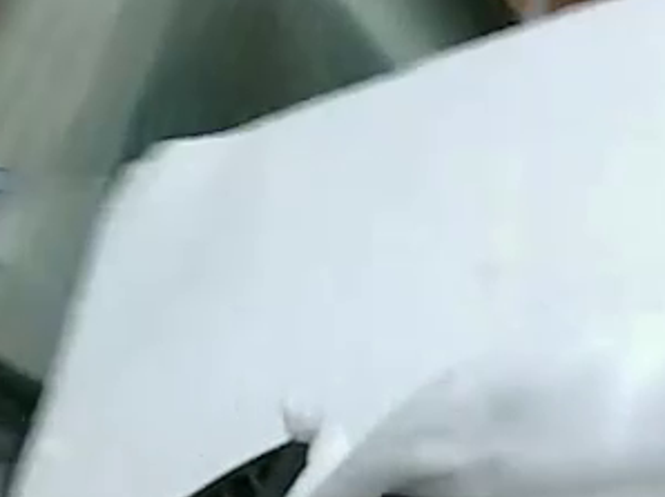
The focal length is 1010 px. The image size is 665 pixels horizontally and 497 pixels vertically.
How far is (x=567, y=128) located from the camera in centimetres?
43.1

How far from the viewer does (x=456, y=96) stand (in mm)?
472

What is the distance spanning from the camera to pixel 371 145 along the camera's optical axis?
19.04 inches

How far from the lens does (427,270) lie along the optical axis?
42.9 centimetres

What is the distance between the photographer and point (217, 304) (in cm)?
48.1

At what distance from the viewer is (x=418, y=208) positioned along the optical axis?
44.9cm

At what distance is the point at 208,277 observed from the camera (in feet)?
1.621

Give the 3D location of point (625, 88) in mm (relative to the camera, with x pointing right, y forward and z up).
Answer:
(123, 427, 67)

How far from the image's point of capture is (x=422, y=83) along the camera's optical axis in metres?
0.487

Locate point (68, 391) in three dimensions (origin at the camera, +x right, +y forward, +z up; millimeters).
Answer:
(-131, 503, -71)

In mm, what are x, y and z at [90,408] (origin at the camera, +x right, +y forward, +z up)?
(-116, 488, -77)

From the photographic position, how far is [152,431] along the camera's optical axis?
46.2 centimetres
